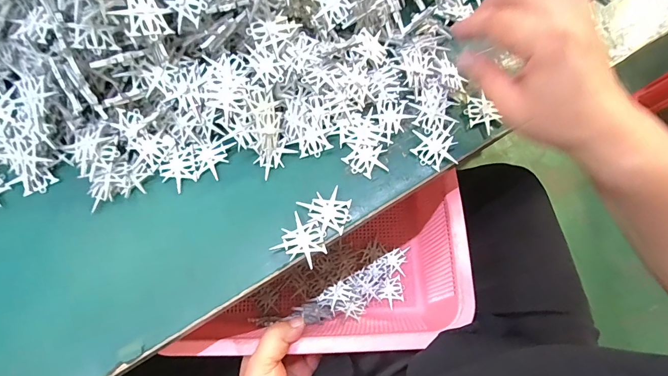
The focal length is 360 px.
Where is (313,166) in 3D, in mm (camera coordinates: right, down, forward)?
(-16, -17, 289)

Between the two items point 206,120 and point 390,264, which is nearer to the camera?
point 206,120

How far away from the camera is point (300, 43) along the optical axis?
275 mm

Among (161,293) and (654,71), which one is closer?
(161,293)

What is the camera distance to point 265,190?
28.7cm

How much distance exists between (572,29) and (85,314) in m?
0.366

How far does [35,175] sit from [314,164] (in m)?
0.216

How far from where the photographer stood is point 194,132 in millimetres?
285

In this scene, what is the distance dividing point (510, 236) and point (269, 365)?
36.5 centimetres

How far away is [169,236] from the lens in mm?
279

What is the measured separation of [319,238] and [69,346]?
0.189m

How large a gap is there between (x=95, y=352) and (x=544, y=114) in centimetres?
33.7

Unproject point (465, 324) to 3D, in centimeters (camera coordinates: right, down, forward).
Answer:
(10.9, 11.4, 29.0)

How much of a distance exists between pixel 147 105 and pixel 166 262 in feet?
0.420

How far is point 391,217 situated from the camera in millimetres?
413

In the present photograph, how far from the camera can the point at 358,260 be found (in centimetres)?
39.2

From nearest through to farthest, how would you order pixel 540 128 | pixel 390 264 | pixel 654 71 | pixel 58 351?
pixel 540 128 → pixel 58 351 → pixel 390 264 → pixel 654 71

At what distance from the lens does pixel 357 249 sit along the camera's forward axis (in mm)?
400

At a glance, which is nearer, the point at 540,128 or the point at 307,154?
the point at 540,128

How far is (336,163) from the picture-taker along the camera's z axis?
0.288 meters

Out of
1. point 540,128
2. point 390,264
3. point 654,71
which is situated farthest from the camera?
point 654,71

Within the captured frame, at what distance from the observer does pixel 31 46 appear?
0.880 feet

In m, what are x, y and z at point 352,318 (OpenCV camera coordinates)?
(0.019, 0.132, 0.358)
